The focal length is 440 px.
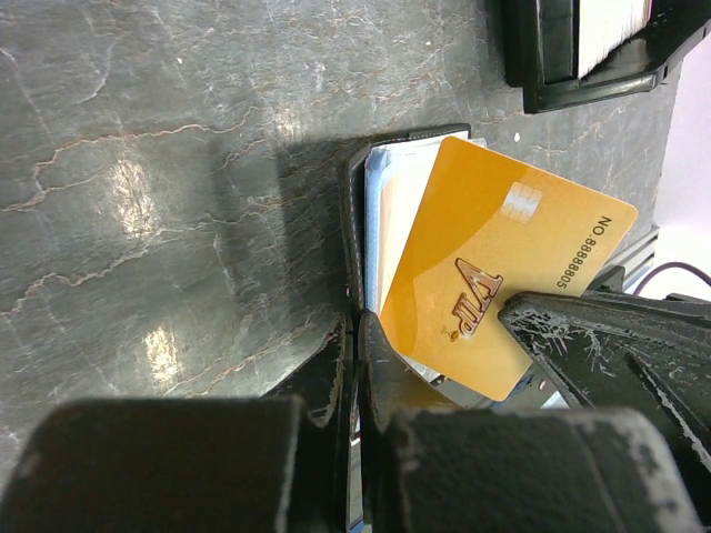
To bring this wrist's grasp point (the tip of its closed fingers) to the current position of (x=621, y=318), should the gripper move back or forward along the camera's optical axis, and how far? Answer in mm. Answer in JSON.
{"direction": "back", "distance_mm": 28}

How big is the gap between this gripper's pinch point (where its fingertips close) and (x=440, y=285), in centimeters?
3.6

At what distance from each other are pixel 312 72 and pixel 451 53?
0.313 feet

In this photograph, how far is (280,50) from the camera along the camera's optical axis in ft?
0.52

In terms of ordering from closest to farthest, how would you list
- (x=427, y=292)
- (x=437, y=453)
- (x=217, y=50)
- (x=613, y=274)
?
(x=437, y=453) < (x=217, y=50) < (x=427, y=292) < (x=613, y=274)

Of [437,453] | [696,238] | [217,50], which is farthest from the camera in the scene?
[696,238]

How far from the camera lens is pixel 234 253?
0.16m

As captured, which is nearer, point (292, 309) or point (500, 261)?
point (500, 261)

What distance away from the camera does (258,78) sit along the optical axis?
0.15 metres

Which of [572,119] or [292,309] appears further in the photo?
[572,119]

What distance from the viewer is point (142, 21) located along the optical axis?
12.5cm

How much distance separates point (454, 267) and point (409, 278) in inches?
0.72

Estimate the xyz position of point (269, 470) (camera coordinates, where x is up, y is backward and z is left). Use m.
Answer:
(-0.014, -0.031, 0.007)

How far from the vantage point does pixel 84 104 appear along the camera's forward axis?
0.390 feet

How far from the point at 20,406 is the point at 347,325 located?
0.316 feet

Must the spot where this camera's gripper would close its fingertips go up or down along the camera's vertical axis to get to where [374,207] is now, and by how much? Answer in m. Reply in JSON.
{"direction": "up", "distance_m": 0.040}

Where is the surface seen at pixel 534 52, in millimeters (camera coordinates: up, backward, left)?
(115, -230, -92)

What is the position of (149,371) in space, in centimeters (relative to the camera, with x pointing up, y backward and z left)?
(-3.5, -14.8, 7.3)

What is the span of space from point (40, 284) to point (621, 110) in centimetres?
50.8

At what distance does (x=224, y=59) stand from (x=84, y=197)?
6.3cm

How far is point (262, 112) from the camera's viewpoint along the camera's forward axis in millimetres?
158

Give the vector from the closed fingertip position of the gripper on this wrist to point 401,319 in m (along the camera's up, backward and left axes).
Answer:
(-0.001, -0.024, -0.018)

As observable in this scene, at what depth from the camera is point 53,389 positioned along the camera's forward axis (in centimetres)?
12.8

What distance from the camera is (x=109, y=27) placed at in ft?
0.39

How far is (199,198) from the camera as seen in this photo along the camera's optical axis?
14.8 centimetres

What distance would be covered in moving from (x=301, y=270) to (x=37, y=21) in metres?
0.12

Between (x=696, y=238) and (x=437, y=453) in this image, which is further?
(x=696, y=238)
